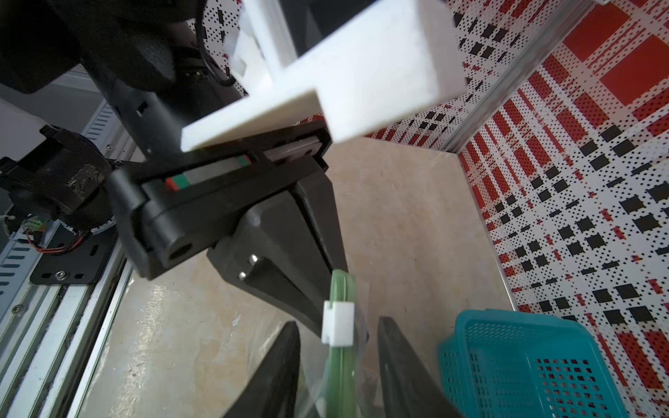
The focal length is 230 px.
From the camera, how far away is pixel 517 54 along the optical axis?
0.52 meters

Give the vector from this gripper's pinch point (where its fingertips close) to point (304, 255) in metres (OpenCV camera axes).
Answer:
(-0.014, -0.031, 0.003)

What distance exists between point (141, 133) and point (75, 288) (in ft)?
1.21

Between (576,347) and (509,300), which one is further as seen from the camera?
(509,300)

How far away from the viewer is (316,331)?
4.88 inches

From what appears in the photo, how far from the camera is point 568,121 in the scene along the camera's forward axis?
0.46 metres

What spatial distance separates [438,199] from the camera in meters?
0.59

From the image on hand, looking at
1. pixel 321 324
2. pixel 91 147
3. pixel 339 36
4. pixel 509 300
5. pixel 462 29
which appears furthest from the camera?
pixel 509 300

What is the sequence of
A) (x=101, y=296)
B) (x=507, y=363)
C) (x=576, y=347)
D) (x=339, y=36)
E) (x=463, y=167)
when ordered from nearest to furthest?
(x=339, y=36)
(x=101, y=296)
(x=576, y=347)
(x=507, y=363)
(x=463, y=167)

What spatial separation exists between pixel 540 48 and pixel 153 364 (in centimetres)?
85.4

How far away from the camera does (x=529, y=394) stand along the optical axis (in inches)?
16.45

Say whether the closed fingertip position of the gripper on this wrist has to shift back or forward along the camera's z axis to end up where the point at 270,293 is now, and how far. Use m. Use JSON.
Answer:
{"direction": "forward", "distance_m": 0.029}

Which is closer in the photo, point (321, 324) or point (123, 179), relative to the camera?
point (123, 179)

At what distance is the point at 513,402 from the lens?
40.4 cm

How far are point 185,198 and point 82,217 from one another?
383 mm

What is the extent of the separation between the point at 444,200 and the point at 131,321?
645mm

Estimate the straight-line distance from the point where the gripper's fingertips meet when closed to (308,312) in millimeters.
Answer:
32

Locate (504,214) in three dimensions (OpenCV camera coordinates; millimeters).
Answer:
(417, 21, 584)

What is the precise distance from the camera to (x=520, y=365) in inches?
17.29

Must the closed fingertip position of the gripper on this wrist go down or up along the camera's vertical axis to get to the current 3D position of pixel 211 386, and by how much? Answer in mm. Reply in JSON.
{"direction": "down", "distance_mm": 175}

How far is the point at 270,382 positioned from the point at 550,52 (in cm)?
71.5

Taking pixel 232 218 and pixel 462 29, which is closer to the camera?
pixel 232 218

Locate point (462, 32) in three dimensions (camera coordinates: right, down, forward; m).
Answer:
(0.257, -0.330, 0.477)

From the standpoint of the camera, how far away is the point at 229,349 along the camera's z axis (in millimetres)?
338

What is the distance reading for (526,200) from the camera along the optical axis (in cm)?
53.1

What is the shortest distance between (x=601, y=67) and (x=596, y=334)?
43.5cm

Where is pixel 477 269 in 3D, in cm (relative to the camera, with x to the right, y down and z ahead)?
(31.3, 13.2, 52.1)
